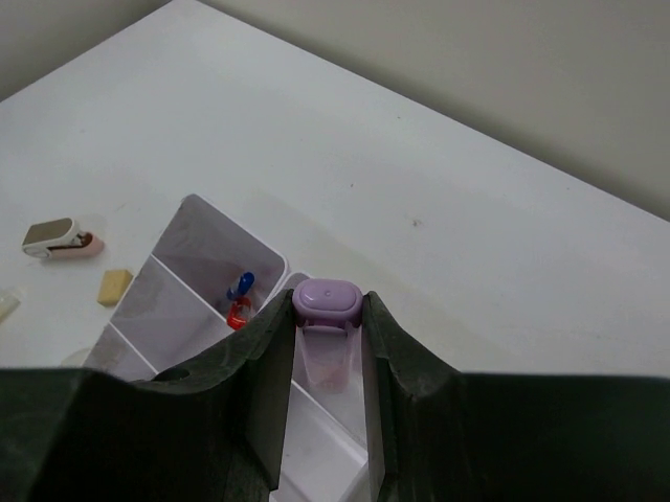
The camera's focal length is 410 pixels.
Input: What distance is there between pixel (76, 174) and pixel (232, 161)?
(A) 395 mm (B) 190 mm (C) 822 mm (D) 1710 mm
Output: (B)
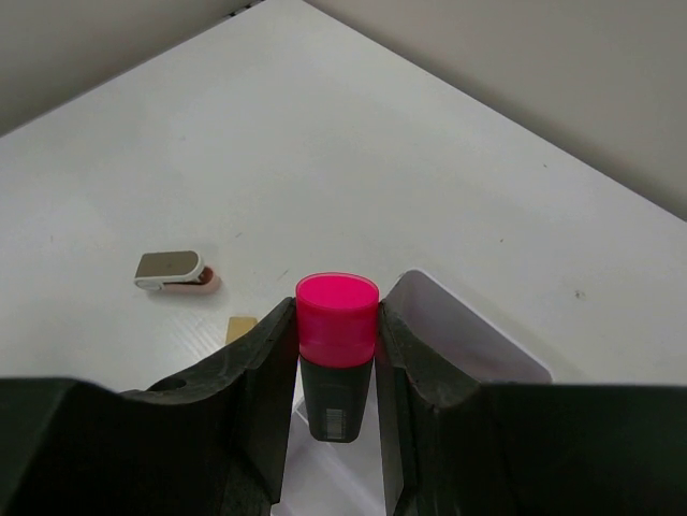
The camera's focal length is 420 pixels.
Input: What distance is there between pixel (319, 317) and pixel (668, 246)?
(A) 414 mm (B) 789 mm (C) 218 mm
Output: (A)
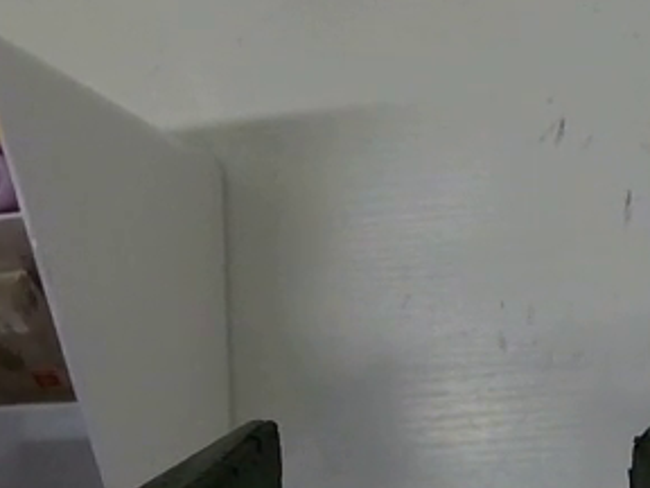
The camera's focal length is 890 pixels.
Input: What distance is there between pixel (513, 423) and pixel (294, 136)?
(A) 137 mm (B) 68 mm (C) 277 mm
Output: (A)
